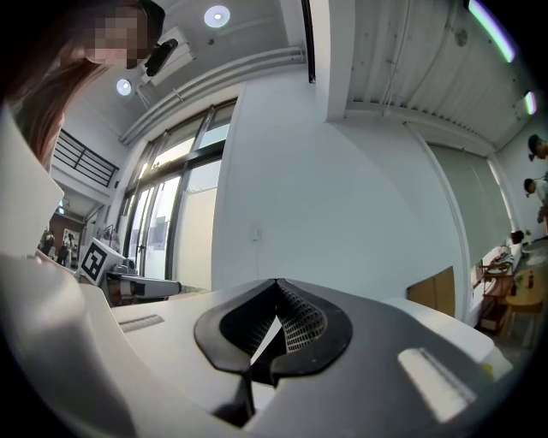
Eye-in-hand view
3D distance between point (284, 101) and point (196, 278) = 2.7 m
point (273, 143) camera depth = 1.3 m
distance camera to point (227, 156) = 1.3 m
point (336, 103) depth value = 1.0 m
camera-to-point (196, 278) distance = 1.3 m
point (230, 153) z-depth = 1.3 m
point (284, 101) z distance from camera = 1.5 m
